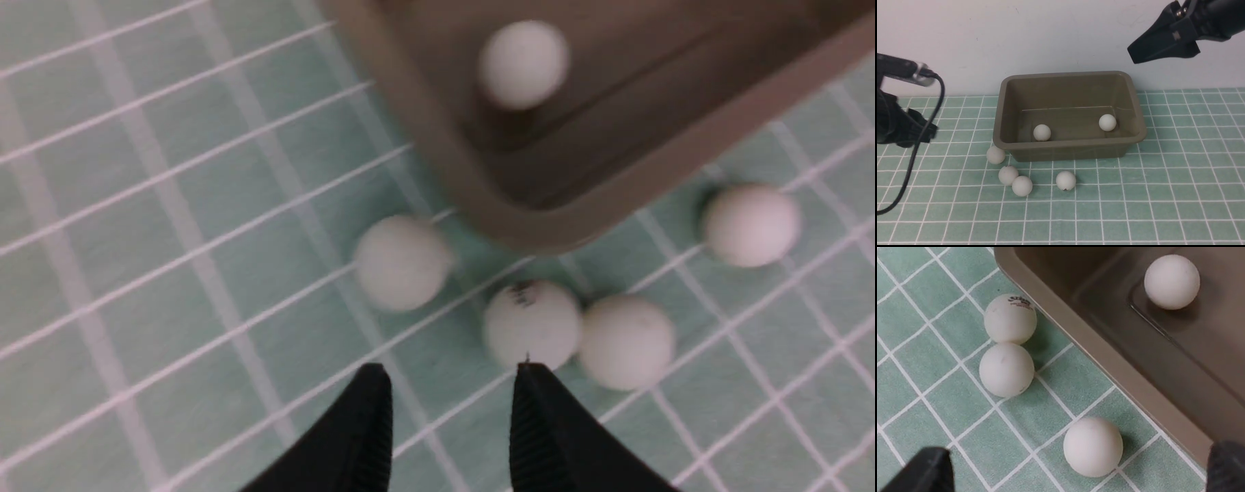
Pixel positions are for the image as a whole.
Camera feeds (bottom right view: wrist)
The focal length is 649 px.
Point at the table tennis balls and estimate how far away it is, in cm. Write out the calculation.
Position in the image: (1171, 282)
Edges: (1143, 282), (1200, 282)
Size in the image = 1200 - 1143 = 57 px
True size ~ 4.1 cm
Distance from the camera = focal length * true size / size in the image = 649 * 4.1 / 57 = 46.7 cm
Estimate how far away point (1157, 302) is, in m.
0.48
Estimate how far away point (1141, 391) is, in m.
0.38
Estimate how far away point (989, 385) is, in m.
0.47
